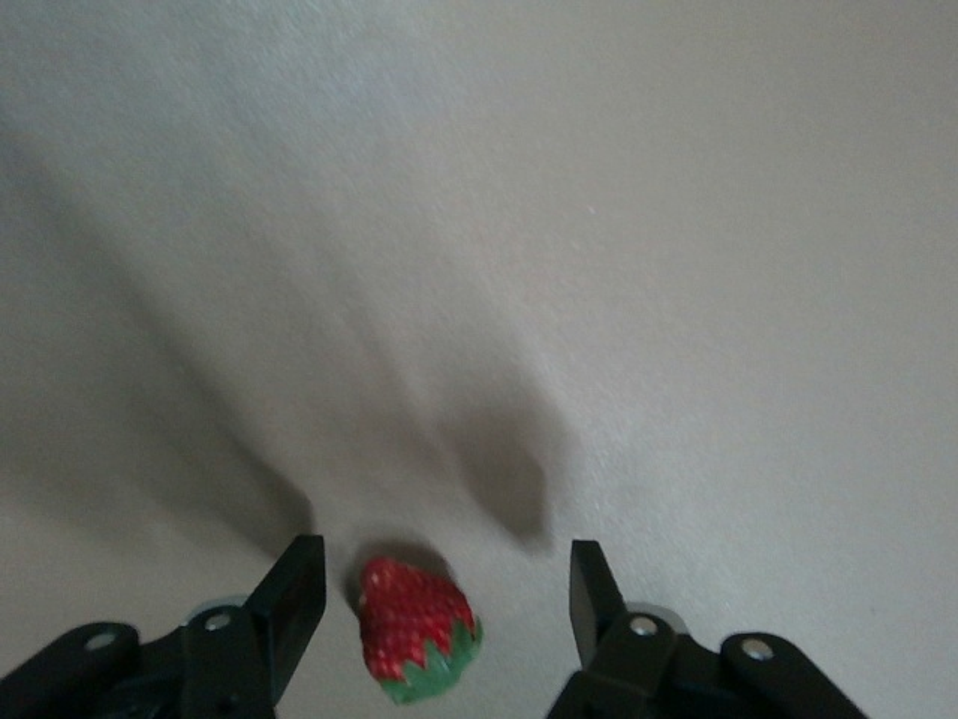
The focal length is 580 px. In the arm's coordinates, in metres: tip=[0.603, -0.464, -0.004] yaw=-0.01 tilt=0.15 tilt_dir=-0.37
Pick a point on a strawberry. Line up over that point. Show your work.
Strawberry: at (421, 629)
Where the gripper would land: (447, 585)
Offset right in the image ≈ -0.008 m
Offset up in the image ≈ 0.000 m
Image right, in the arm's axes = (cos(yaw), sin(yaw)) = (cos(-0.01), sin(-0.01)) = (1.000, -0.010)
Image up, in the arm's axes = (-sin(yaw), cos(yaw)) = (0.010, 1.000)
Move = offset right · image right + offset up · image up = -0.008 · (1.000, -0.010) + 0.000 · (0.010, 1.000) = (-0.008, 0.000) m
Target = tip + move = (0.603, -0.464) + (-0.008, 0.000) = (0.595, -0.464) m
Length of the move = √((-0.008)² + 0.000²) = 0.008 m
Lined up already (within 0.02 m)? 0.008 < 0.02, so yes
